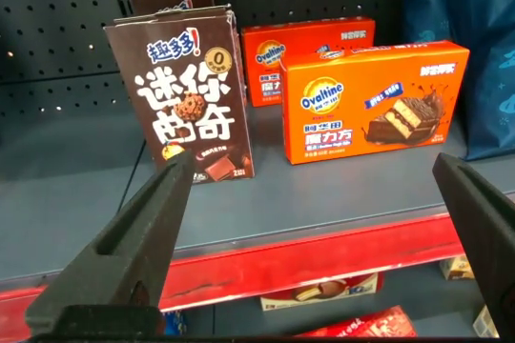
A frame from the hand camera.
Question: Along the viewing direction, how far away is the orange box @ (x=370, y=96)? Report lengths in centimetres. Leave out the unit.
Answer: 28.7

Question: how far away is the brown box @ (x=175, y=48) from the camera in this shot
Report lengths in centimetres. Leave out the unit.
Answer: 22.7

Question: Am I right that the orange box @ (x=370, y=96) is wider than 24 centimeters? Answer yes or no.
Answer: No

Question: Can u tell how long the orange box @ (x=370, y=96) is
Report lengths in centimetres. Leave out the unit.
Answer: 17.0

